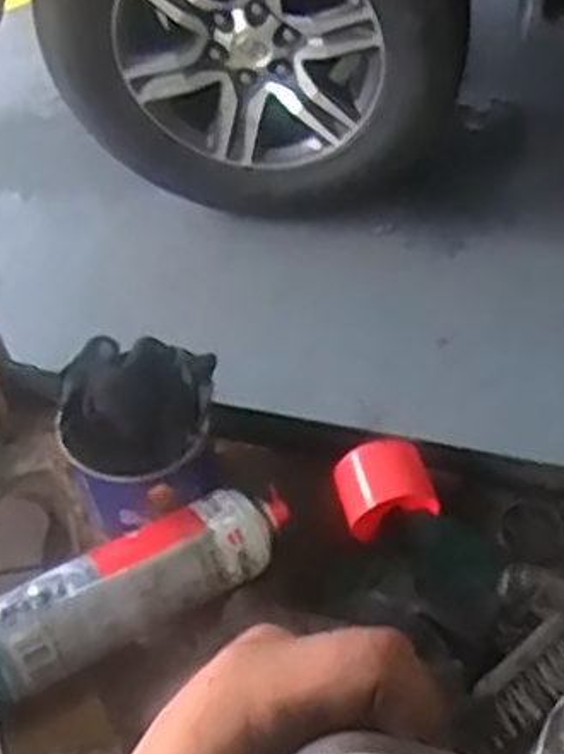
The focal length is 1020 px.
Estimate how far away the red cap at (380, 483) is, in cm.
72.7
